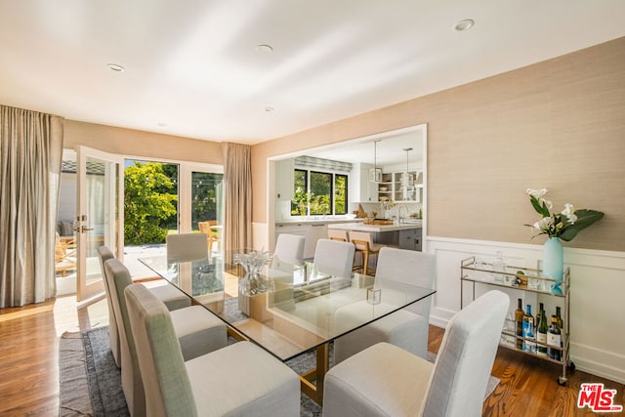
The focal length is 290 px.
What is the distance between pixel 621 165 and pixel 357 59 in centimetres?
207

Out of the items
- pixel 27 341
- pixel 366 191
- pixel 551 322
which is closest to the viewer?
pixel 551 322

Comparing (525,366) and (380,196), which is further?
(380,196)

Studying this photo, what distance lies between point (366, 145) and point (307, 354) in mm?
4250

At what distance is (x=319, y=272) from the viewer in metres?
2.54

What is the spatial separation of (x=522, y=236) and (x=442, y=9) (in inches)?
75.8

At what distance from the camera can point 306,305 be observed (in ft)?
5.83

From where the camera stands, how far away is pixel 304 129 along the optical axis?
463cm

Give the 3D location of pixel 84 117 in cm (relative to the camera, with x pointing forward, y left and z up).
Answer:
(397, 310, 123)

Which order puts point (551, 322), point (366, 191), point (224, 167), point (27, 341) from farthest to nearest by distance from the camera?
point (366, 191), point (224, 167), point (27, 341), point (551, 322)

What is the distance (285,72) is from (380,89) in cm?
100

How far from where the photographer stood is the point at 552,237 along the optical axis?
2.17m

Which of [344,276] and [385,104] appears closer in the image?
[344,276]

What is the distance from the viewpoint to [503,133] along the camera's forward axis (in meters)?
2.61

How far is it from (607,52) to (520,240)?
4.97 ft

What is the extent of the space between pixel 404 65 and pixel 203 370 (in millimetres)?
2613

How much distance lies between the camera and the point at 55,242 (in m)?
3.92

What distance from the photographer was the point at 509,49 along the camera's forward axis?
2.22 metres

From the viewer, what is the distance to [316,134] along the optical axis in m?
4.45

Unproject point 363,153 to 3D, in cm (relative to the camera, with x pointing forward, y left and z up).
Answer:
(655, -115, 123)

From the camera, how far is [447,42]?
2.13 m

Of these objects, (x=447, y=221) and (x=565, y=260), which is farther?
(x=447, y=221)

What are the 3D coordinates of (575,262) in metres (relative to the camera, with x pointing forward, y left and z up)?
(2.26, -2.04, -0.42)
